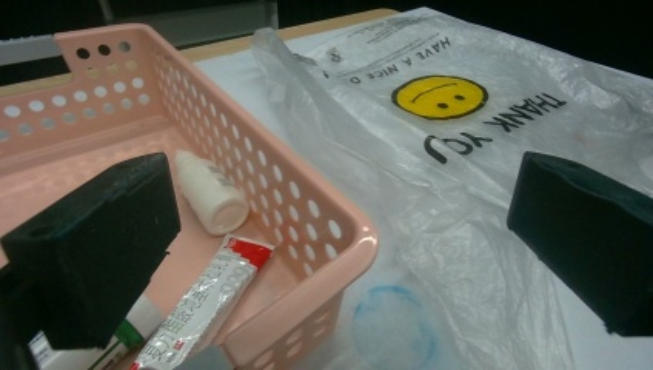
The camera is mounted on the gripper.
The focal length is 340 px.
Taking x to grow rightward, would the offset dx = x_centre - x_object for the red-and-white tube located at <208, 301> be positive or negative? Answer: Positive
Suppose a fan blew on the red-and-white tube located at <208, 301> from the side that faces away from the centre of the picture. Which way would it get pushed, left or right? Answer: Right
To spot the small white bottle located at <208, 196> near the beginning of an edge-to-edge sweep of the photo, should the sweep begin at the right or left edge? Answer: Left
